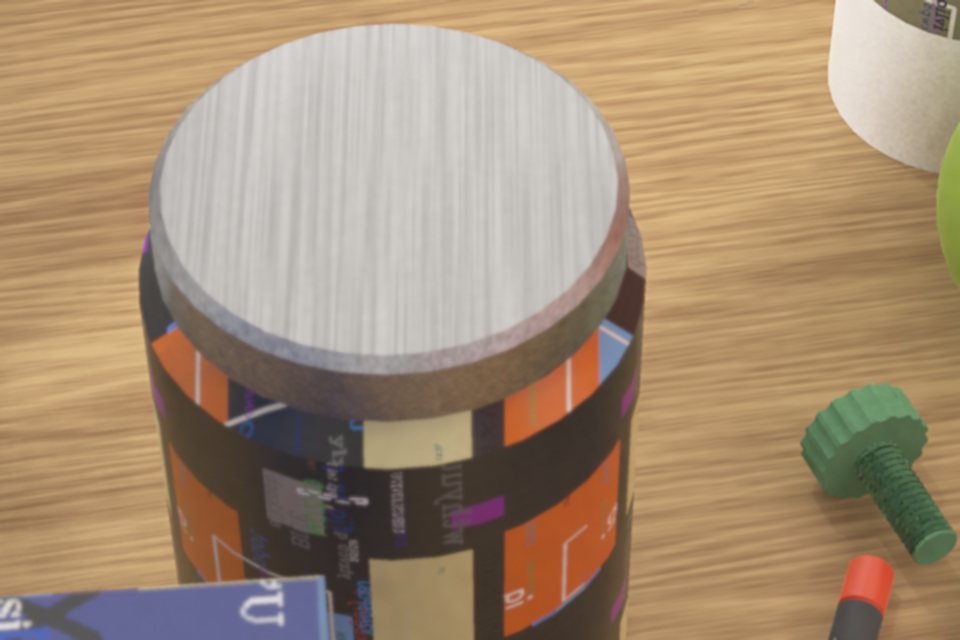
From the lens, the point at (272, 269) is about 0.437 m away.
From the lens, the jar at (400, 337) is about 0.428 m away.
The distance between the lens and the bolt at (879, 464) is 0.572 m.
The actual distance between the bolt at (879, 464) and the point at (617, 6) is close to 0.156 m.
The picture puts the point at (617, 6) at a depth of 0.682 m.
Of the pair the point at (421, 633) and the point at (220, 586), the one farther out is the point at (421, 633).
